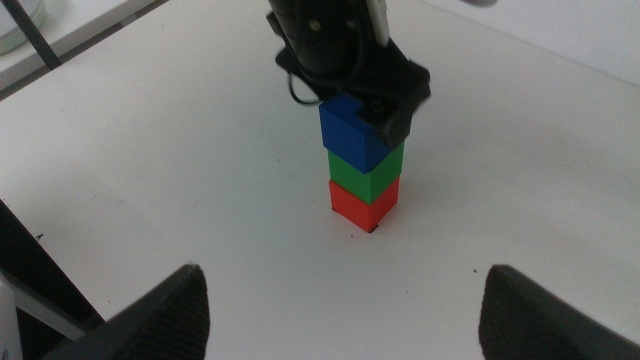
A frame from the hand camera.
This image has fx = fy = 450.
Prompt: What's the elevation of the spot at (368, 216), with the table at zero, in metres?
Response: 0.035 meters

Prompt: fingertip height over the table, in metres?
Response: 0.301 meters

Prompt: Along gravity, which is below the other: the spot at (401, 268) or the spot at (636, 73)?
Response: The spot at (401, 268)

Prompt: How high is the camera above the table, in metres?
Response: 0.416 meters

